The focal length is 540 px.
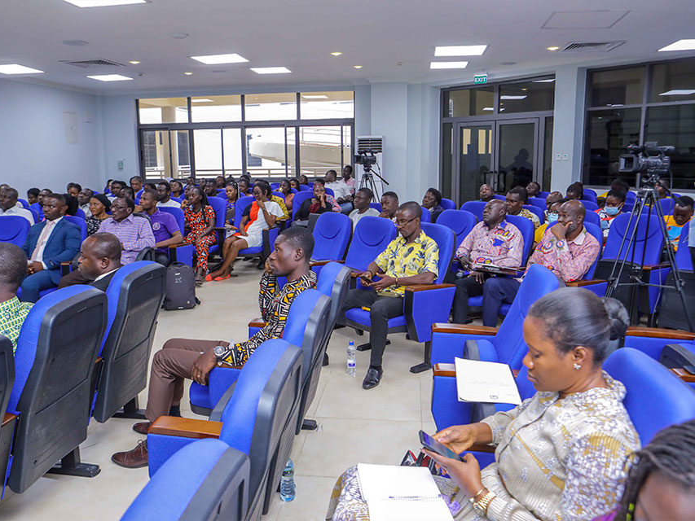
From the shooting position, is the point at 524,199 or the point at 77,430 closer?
the point at 77,430

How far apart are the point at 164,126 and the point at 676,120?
36.6 feet

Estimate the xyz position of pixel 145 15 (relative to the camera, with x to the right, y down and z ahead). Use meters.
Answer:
(-2.23, -2.70, 5.87)

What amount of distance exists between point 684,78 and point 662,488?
10.00 meters

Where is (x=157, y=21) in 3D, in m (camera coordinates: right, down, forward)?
(-2.19, -2.76, 6.14)

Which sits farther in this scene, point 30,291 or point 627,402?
point 30,291

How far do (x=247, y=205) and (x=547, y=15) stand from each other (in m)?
4.34

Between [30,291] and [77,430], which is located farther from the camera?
[30,291]

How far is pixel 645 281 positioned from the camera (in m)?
4.43

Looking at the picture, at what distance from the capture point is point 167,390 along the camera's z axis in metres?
2.56

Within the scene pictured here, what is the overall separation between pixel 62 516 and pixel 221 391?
0.79m

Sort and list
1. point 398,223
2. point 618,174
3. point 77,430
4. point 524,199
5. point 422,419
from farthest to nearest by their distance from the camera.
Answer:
point 618,174 > point 524,199 > point 398,223 > point 422,419 > point 77,430

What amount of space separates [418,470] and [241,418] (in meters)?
0.66

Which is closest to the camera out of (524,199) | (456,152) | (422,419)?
(422,419)

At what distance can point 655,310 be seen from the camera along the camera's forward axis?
4.40 metres

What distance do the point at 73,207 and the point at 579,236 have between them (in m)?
5.08

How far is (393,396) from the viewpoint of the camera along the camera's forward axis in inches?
133

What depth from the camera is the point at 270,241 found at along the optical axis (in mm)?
6727

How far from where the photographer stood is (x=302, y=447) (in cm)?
276

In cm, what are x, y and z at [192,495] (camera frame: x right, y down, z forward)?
(-22, 33, 76)

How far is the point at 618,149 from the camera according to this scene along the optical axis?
9.53 metres

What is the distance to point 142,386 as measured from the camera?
3.00m

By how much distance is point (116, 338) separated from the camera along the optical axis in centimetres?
247
